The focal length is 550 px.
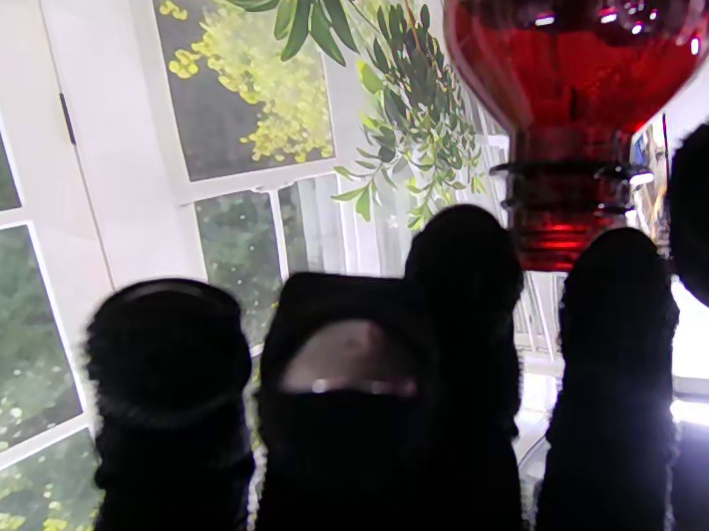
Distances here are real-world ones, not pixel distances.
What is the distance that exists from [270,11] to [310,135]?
136 mm

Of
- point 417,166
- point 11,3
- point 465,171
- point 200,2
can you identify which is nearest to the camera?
point 11,3

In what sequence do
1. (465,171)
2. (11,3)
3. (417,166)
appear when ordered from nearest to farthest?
(11,3)
(417,166)
(465,171)

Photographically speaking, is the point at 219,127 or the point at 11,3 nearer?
the point at 11,3

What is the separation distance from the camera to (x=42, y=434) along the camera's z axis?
0.446 metres

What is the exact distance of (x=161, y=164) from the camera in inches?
19.65

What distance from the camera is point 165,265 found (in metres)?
0.510

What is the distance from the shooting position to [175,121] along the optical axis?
505 mm

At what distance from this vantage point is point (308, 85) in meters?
0.623

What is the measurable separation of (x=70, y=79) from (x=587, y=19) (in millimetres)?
445

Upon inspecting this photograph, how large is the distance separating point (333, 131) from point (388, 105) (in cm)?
11.5

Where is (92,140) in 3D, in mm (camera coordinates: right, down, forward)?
(-208, -100, 452)

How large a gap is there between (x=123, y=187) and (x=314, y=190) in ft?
0.741

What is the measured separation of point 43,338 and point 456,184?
0.611 m

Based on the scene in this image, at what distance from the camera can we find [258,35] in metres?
0.564

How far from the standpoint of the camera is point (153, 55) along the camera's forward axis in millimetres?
482

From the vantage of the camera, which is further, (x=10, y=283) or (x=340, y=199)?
(x=340, y=199)

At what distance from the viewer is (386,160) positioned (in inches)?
28.77

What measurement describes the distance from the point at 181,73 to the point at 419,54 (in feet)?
1.374

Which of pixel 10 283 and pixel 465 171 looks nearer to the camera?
pixel 10 283

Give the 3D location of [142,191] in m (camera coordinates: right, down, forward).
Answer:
(-0.181, -0.064, 0.486)

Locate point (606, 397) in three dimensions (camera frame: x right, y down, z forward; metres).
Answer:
(0.044, 0.023, 0.092)

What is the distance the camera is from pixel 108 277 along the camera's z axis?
0.473 metres
